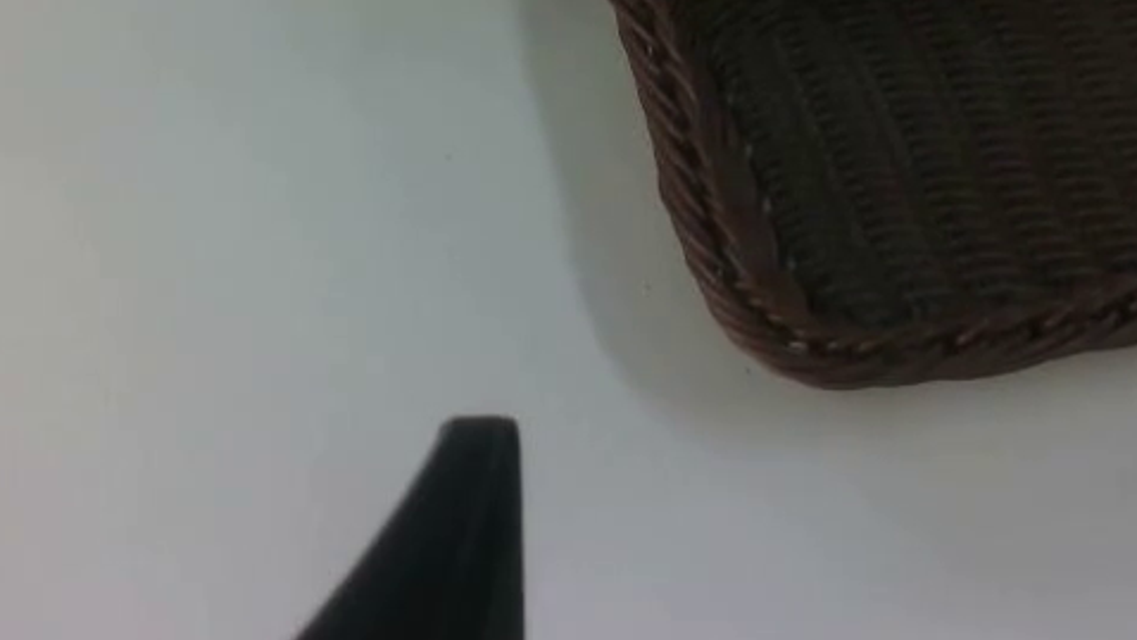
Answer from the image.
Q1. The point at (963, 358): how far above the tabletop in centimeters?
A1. 5.7

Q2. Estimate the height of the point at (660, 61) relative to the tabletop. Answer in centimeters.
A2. 6.3

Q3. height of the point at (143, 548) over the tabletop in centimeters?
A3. 0.0

